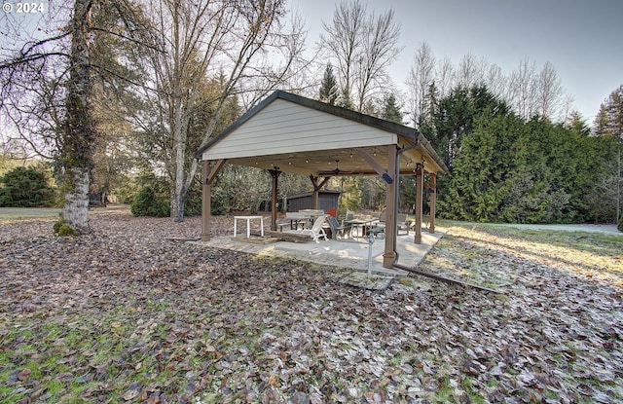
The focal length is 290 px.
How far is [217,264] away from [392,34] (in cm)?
1896

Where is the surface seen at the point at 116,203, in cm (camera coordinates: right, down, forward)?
(-1802, 18, 2639)

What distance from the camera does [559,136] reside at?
1656 cm

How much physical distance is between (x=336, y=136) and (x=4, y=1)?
20.8 feet

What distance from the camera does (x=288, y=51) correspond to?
43.0 feet

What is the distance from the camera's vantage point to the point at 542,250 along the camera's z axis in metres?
8.41

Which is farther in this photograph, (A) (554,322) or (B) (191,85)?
(B) (191,85)

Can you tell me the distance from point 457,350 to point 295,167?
9.18 meters

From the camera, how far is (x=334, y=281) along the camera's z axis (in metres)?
5.02

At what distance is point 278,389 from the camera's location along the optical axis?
2.31m

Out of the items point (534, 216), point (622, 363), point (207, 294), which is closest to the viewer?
point (622, 363)

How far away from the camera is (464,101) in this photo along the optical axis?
18031 millimetres

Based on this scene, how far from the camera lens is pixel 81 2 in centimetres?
659

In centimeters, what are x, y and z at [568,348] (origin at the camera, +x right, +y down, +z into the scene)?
(275, 157, 306)

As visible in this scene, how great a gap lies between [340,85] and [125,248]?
17105 millimetres

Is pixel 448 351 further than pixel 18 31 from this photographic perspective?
No

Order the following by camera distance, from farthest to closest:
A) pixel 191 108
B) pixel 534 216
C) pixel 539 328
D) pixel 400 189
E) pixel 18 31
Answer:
pixel 400 189 → pixel 534 216 → pixel 191 108 → pixel 18 31 → pixel 539 328

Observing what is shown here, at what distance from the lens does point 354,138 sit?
595cm

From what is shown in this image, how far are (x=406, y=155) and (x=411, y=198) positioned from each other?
13351 millimetres

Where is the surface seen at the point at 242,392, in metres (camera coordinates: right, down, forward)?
(-0.54, 1.51, 2.26)

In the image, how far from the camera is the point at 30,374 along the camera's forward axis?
7.76 ft

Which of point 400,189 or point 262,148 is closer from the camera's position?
point 262,148

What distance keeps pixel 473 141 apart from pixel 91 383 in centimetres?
1901
